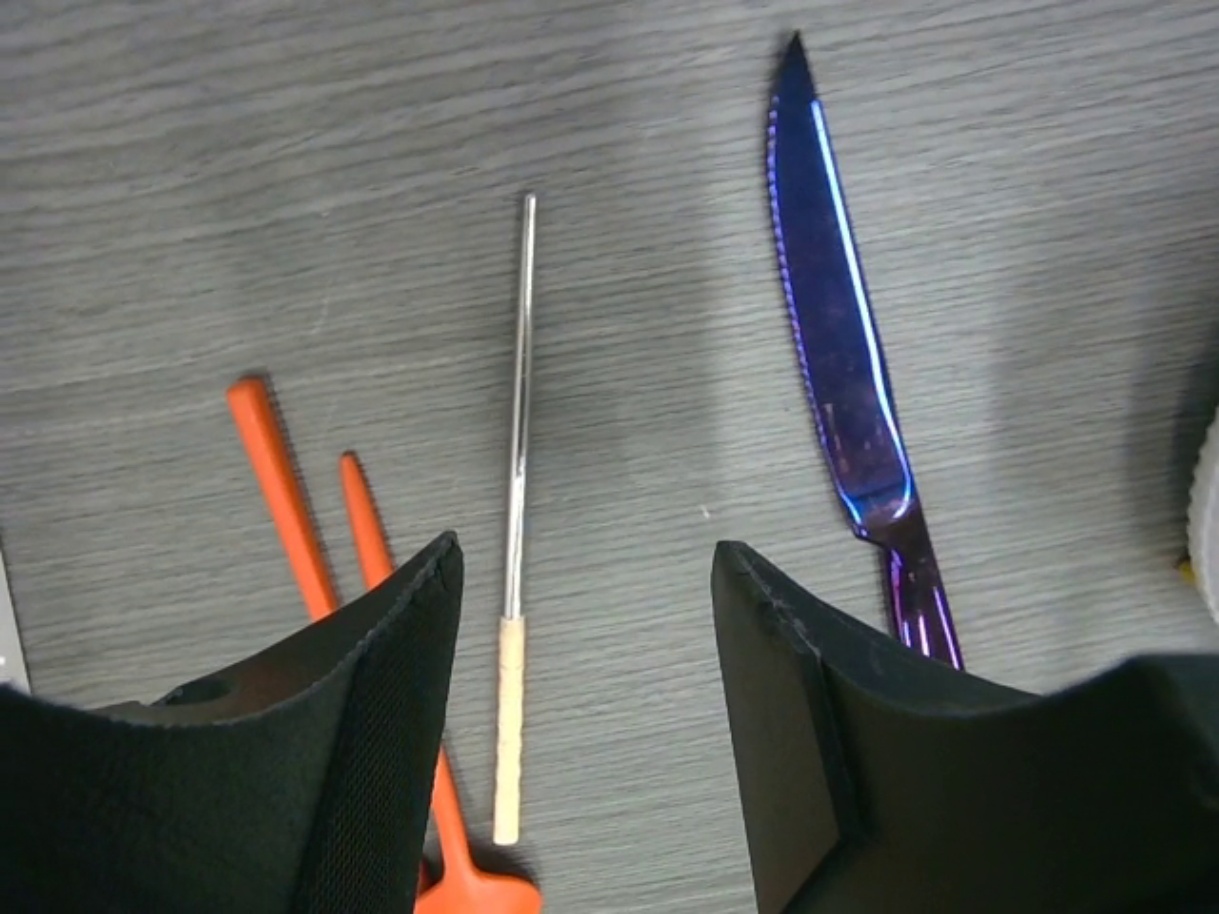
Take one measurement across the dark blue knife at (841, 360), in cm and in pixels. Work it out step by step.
True size ≈ 2.0 cm
Edges: (800, 371), (883, 350)
Apparent size = √((883 - 800)² + (371 - 350)²) = 86 px
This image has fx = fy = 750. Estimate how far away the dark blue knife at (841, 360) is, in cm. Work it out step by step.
Depth = focal length × true size / apparent size = 750 × 2.0 / 86 = 17.4 cm
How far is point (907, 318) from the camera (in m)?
0.175
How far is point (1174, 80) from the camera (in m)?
0.158
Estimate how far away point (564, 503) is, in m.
0.187
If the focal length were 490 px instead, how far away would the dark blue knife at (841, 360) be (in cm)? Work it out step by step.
Depth = focal length × true size / apparent size = 490 × 2.0 / 86 = 11.4 cm
